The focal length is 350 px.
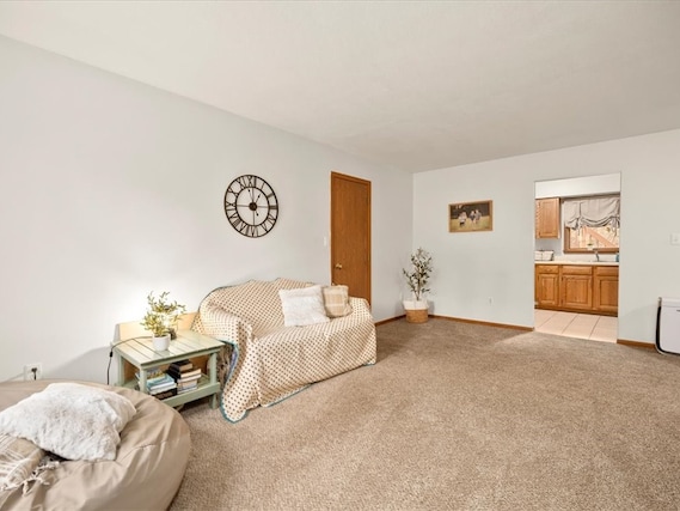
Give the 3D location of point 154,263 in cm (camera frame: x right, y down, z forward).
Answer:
(-150, 7, 287)

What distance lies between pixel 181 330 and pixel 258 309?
671mm

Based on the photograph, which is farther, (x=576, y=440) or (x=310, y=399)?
(x=310, y=399)

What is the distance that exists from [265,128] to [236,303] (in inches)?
72.4

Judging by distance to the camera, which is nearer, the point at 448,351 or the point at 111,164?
the point at 111,164

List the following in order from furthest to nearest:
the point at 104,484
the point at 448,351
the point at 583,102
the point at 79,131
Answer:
the point at 448,351 > the point at 583,102 > the point at 79,131 > the point at 104,484

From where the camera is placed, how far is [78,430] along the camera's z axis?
153 cm

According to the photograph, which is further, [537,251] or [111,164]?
[537,251]

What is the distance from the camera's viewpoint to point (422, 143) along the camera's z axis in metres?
4.30

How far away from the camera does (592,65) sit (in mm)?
2473

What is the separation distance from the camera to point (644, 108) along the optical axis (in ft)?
10.6

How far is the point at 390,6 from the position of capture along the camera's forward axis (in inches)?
74.3

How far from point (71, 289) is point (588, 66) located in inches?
156

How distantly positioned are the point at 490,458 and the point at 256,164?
315 centimetres

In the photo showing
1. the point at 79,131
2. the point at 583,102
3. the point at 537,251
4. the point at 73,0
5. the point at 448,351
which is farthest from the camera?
the point at 537,251

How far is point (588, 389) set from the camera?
286 cm

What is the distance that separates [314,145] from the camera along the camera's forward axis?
4259mm

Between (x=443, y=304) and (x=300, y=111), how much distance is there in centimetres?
383

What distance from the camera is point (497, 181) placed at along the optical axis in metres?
5.15

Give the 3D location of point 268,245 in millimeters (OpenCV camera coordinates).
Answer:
(-763, -102, 3748)

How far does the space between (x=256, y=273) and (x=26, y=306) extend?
5.86 feet

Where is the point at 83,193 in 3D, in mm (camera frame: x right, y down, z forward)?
(-1820, -441, 2502)

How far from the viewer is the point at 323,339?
308 cm
